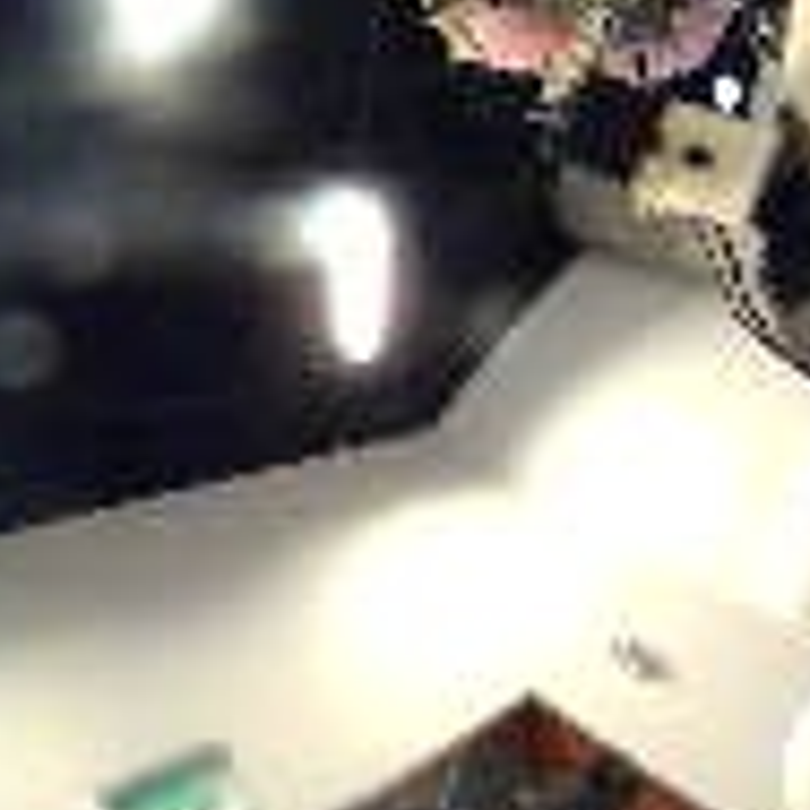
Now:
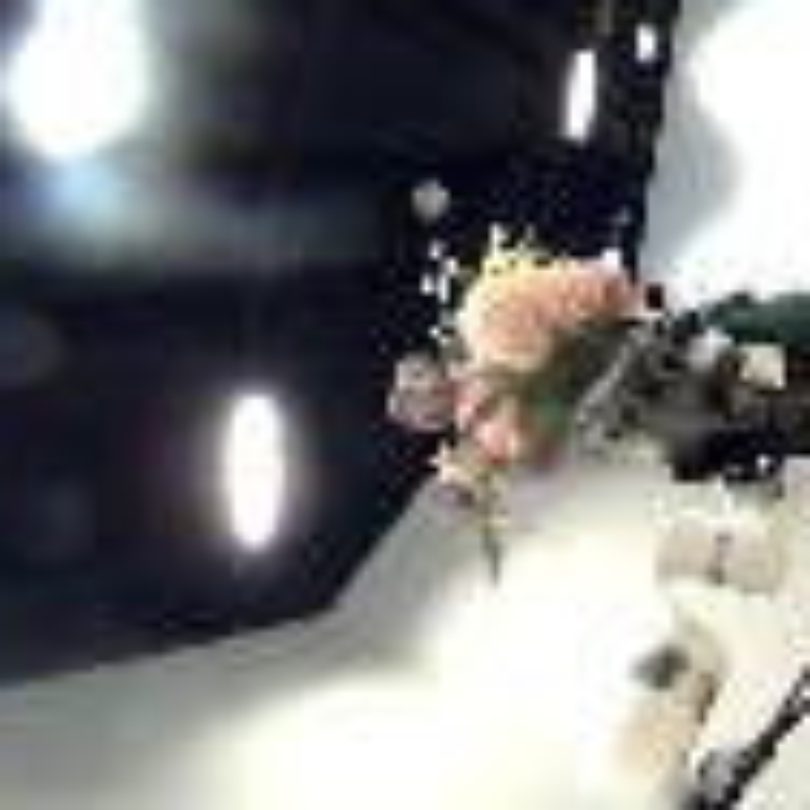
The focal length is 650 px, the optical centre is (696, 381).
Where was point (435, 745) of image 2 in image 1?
[536, 558]
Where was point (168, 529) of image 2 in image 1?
[266, 340]
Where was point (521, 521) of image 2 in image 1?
[630, 338]
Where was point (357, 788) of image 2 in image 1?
[459, 598]
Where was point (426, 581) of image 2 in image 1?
[531, 398]
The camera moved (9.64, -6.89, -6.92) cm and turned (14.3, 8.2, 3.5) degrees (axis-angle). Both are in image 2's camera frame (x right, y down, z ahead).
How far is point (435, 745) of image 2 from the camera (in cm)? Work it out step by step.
In image 1: (536, 558)
Lens distortion: too large to triangulate
Depth by eye ≈ 201.9 cm
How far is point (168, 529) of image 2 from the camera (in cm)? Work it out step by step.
In image 1: (266, 340)
Lens distortion: too large to triangulate
Depth by eye ≈ 231.9 cm
